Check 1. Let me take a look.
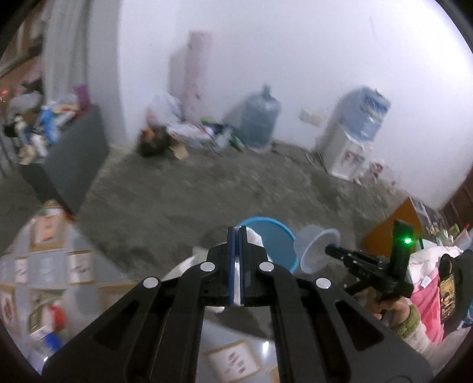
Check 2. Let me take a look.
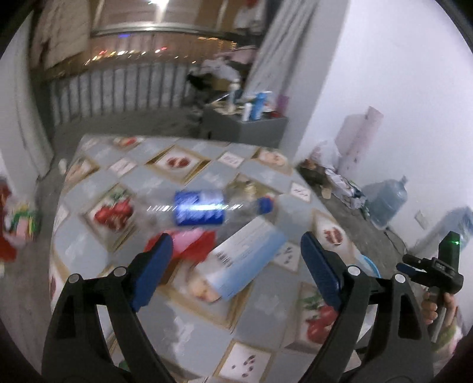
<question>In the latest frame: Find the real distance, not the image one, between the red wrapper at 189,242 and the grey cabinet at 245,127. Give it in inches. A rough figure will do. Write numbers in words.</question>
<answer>thirty-four inches</answer>
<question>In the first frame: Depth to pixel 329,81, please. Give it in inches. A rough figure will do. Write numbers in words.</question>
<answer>forty-two inches</answer>
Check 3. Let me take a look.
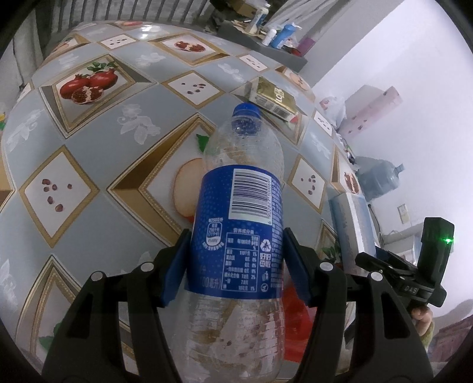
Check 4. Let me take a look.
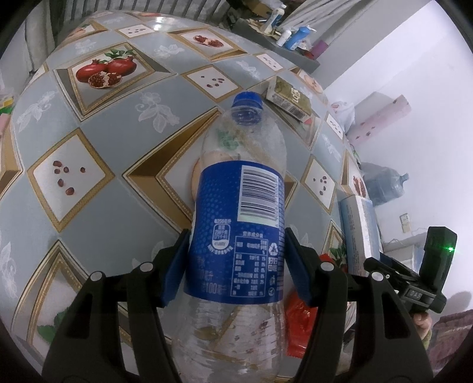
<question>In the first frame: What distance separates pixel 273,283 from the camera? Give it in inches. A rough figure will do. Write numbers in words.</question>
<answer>three inches</answer>
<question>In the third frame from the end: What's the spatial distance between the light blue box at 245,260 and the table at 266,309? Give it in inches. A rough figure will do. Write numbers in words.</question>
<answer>four inches</answer>
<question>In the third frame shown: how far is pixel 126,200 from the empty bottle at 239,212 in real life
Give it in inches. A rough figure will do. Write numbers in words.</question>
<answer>four inches</answer>
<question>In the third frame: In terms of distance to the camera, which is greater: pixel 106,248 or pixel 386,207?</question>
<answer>pixel 386,207</answer>
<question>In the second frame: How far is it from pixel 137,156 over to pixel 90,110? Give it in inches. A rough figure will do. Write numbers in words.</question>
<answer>eighty inches</answer>
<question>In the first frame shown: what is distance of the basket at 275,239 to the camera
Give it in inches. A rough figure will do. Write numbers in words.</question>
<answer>twenty-eight inches</answer>
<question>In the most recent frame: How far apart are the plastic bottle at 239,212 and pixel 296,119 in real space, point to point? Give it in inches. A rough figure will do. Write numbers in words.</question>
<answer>ten inches</answer>
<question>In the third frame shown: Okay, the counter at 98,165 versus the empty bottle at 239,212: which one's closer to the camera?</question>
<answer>the empty bottle</answer>
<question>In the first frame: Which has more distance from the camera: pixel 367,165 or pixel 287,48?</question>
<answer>pixel 367,165</answer>
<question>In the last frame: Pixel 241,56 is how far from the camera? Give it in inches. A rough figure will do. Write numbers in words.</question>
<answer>eleven inches</answer>
